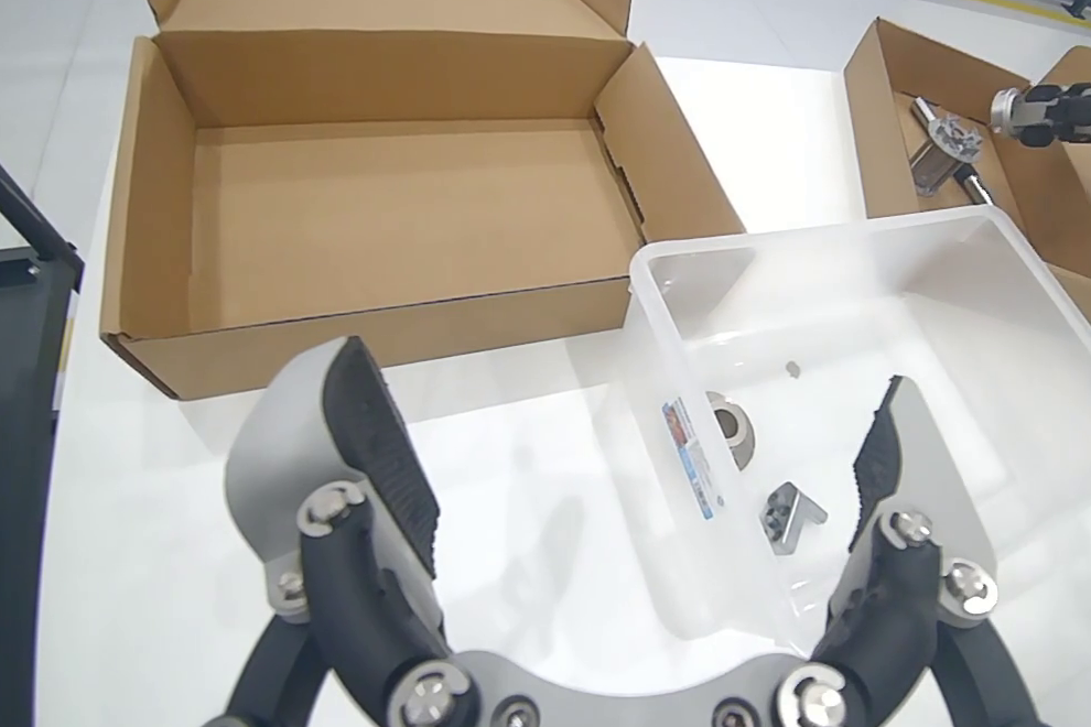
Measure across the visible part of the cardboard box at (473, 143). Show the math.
Actual size ≈ 32.6 cm
Opposite edges: (121, 133), (698, 150)
Size in pixels = sqrt((698 - 121)^2 + (150 - 133)^2) = 577 px
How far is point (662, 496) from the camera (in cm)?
30.7
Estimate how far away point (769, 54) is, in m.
1.543
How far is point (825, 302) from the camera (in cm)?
39.7
